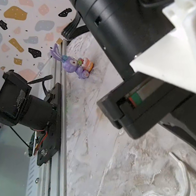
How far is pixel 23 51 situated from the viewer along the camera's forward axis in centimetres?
78.5

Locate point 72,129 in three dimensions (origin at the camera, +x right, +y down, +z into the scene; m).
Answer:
(-0.045, 0.057, 0.450)

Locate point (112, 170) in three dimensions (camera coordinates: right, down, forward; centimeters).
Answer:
(2.2, 9.2, 30.4)

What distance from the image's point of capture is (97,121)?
0.388 m

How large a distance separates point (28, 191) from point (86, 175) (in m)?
0.185

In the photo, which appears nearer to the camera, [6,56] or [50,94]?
[50,94]

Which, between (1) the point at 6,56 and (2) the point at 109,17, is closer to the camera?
(2) the point at 109,17

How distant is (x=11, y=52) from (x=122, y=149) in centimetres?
60.7

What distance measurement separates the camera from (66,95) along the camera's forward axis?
1.790 ft

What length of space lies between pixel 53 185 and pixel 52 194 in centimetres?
1.4

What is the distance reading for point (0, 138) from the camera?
83.8 centimetres

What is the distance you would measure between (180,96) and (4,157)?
0.680 m

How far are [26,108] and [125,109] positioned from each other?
0.416m

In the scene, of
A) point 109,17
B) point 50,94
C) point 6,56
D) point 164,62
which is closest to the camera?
point 164,62

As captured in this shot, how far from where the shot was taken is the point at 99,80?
1.457 feet

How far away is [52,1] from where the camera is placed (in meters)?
0.691

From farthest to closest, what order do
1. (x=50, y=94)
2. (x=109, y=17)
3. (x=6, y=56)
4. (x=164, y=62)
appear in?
(x=6, y=56)
(x=50, y=94)
(x=109, y=17)
(x=164, y=62)

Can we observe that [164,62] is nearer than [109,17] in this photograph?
Yes

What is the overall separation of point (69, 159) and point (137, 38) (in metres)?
0.322

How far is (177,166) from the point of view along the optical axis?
22.3 cm

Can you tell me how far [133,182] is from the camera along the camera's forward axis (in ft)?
0.868

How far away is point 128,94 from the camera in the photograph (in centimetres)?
11.3

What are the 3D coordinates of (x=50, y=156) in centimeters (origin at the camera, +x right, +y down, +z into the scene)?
(-8.8, 10.8, 46.7)
